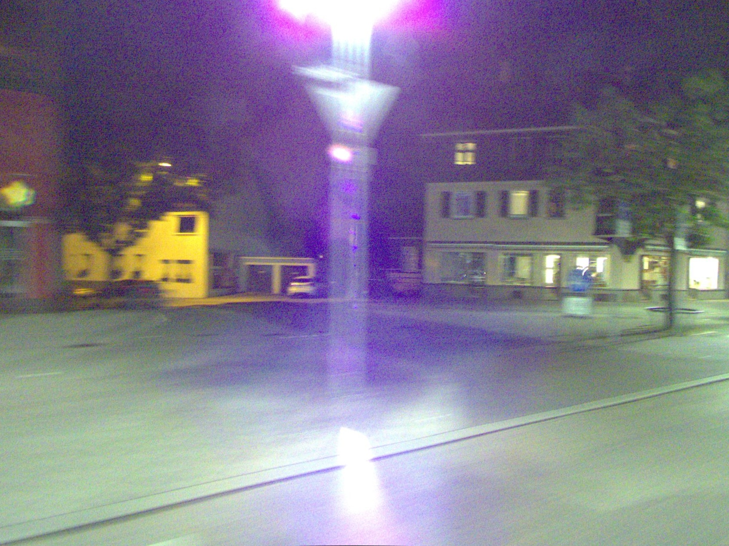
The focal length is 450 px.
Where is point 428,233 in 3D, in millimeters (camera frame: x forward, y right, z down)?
(27252, 3868, -2326)

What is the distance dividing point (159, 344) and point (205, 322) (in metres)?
3.74

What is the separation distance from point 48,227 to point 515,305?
17374 mm

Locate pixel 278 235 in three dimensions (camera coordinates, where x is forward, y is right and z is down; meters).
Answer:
(64.26, -12.35, -5.27)

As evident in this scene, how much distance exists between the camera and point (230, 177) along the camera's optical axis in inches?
836

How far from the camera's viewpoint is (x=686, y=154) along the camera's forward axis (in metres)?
11.1

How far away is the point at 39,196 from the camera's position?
1288cm

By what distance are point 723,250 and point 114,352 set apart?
38.0 metres

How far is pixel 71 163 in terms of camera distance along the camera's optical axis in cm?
2596

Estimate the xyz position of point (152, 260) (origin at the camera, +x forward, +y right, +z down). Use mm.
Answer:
(31742, -15167, -865)

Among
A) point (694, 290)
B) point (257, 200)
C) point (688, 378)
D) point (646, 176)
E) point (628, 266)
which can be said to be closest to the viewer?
point (688, 378)

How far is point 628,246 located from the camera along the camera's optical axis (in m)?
24.6

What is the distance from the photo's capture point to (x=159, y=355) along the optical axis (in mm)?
7562

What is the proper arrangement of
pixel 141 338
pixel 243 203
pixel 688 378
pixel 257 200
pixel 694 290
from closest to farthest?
pixel 688 378 < pixel 141 338 < pixel 694 290 < pixel 243 203 < pixel 257 200

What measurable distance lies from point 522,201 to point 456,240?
169 inches

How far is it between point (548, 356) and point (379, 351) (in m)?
3.03

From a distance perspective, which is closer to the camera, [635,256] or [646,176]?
[646,176]

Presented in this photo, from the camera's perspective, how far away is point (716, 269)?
28846 mm

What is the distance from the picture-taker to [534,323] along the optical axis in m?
13.5

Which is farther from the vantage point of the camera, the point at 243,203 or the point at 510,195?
the point at 243,203

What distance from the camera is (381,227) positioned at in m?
37.9

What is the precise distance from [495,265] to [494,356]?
63.1 feet

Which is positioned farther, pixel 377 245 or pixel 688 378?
pixel 377 245
